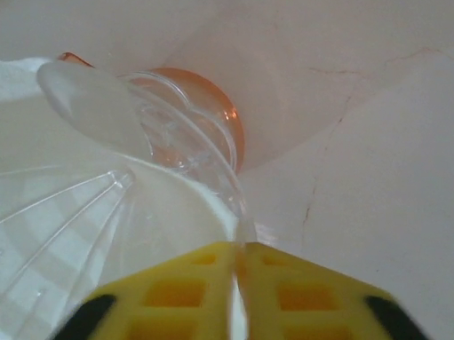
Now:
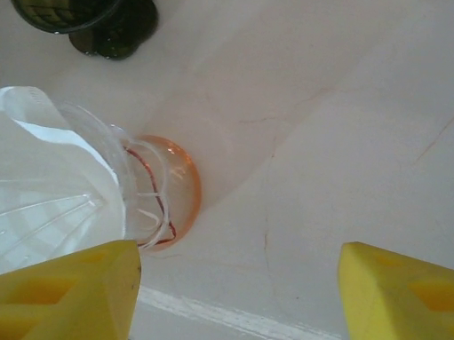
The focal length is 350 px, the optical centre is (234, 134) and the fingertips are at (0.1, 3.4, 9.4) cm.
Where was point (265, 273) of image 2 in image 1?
[298, 246]
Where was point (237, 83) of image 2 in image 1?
[319, 14]
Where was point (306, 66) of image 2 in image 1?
[415, 11]
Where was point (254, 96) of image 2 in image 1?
[337, 37]
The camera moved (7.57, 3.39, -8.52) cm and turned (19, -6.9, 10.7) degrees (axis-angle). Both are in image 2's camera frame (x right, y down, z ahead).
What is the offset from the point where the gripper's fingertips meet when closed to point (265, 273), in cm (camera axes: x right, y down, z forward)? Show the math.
Same point in image 1: (298, 246)
Lens distortion: small
Corrected for the turn = (298, 246) rotated by (-19, 6.9, -10.7) degrees = (396, 379)
Parallax in x = 396 - 265 = 131 px
Pixels from centre = 396 - 234 = 162 px
Depth = (focal length × move right - pixels from centre × move ahead) / parallax = (350 × 7.57 - 162 × (-8.52)) / 131 = (2649.5 - (-1380.24)) / 131 = 4029.74 / 131 = 30.8 cm
Right of the camera = (x - centre x) × depth / focal length = (265 - 234) × 30.8 / 350 = 2.7 cm
Down from the camera = (y - centre y) × depth / focal length = (273 - 134) × 30.8 / 350 = 12.2 cm
From the fingertips = (right, down, depth) - fingertips = (2.7, 12.2, 30.8) - (0.1, 3.4, 9.4) = (2.6, 8.8, 21.4) cm
Between the fingers? no
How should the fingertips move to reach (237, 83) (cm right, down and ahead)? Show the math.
Same point in image 1: (319, 14)
Lens distortion: small
Corrected for the turn = (319, 14) rotated by (-19, 6.9, -10.7) degrees = (346, 115)
Parallax in x = 346 - 237 = 109 px
Pixels from centre = 346 - 234 = 112 px
Depth = (focal length × move right - pixels from centre × move ahead) / parallax = (350 × 7.57 - 112 × (-8.52)) / 109 = (2649.5 - (-954.24)) / 109 = 3603.74 / 109 = 33.1 cm
Right of the camera = (x - centre x) × depth / focal length = (237 - 234) × 33.1 / 350 = 0.3 cm
Down from the camera = (y - centre y) × depth / focal length = (83 - 134) × 33.1 / 350 = -4.8 cm
From the fingertips = (right, down, depth) - fingertips = (0.3, -4.8, 33.1) - (0.1, 3.4, 9.4) = (0.2, -8.2, 23.7) cm
Between the fingers? no
